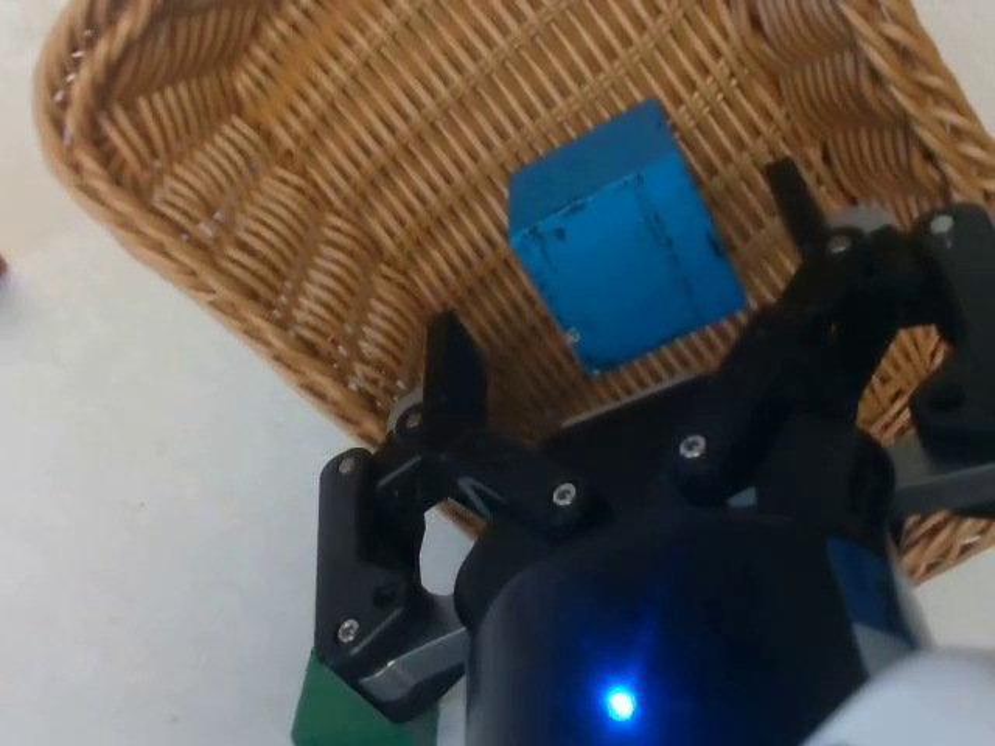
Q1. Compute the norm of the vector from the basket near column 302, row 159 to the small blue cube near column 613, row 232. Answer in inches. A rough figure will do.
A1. 4 in

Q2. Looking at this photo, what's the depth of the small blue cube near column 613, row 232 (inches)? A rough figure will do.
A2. 10 in

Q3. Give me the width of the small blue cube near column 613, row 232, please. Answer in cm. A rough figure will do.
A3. 5 cm

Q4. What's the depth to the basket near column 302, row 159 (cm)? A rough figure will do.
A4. 29 cm

